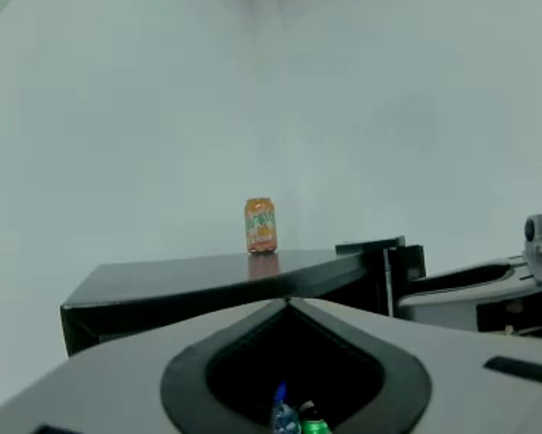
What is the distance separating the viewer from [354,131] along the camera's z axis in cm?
70.3

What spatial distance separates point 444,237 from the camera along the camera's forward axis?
1.883 feet

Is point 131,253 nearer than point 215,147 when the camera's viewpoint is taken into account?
Yes

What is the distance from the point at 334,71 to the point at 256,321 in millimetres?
916

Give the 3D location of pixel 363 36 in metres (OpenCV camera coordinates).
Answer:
(0.368, -0.710, 0.659)

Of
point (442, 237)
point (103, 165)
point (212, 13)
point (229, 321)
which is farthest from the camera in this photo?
point (212, 13)

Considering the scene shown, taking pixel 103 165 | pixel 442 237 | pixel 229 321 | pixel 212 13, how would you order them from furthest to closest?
pixel 212 13 → pixel 442 237 → pixel 103 165 → pixel 229 321

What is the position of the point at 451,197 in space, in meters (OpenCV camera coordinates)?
(0.550, -0.042, 0.558)

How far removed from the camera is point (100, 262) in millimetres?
407

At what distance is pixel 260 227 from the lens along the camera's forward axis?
1.475 ft

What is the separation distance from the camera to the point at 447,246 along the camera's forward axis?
1.869 feet

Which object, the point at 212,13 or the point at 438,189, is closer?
the point at 438,189

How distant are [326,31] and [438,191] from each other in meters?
0.792

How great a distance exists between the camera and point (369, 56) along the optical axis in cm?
65.7

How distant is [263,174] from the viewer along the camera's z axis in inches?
33.63

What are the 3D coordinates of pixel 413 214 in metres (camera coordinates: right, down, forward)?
(0.445, 0.002, 0.621)

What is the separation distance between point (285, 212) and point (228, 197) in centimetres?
22.6

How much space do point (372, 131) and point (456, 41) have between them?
0.480 meters

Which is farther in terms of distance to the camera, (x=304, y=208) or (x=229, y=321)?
(x=304, y=208)

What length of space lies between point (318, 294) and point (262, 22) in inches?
49.39

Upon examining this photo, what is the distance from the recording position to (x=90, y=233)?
396mm

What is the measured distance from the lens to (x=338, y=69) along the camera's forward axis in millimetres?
718

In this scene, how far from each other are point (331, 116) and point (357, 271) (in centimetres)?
65.1
